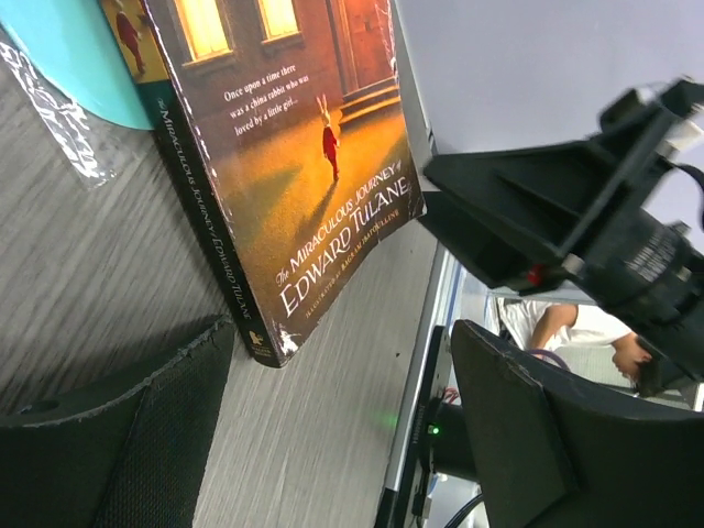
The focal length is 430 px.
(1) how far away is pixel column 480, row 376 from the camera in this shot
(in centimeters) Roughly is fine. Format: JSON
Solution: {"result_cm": 11}
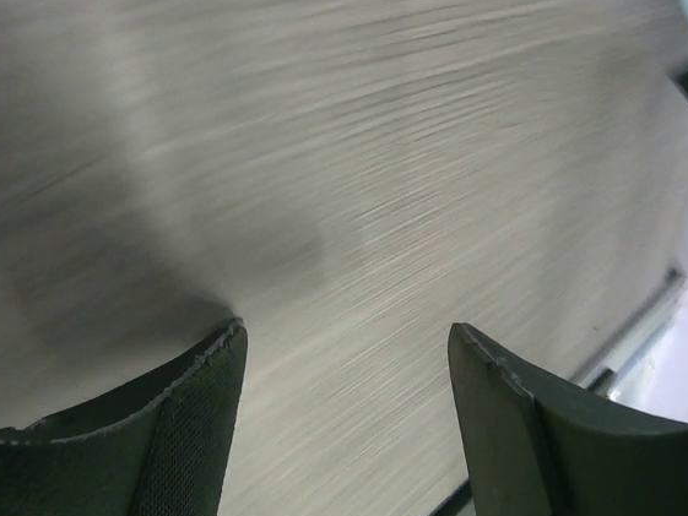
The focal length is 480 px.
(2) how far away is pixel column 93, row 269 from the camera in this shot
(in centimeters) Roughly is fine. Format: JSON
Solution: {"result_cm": 12}
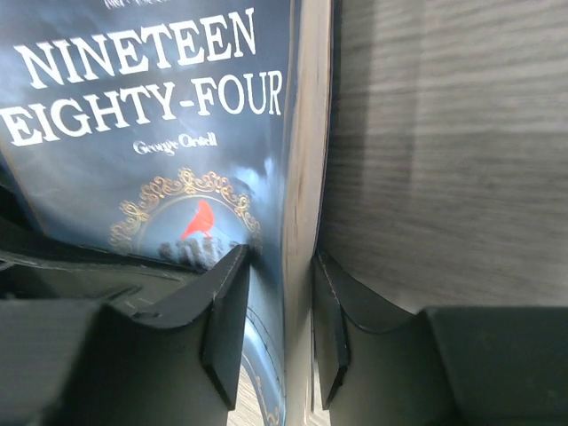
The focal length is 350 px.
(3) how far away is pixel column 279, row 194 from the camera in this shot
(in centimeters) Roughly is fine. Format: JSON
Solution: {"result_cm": 13}
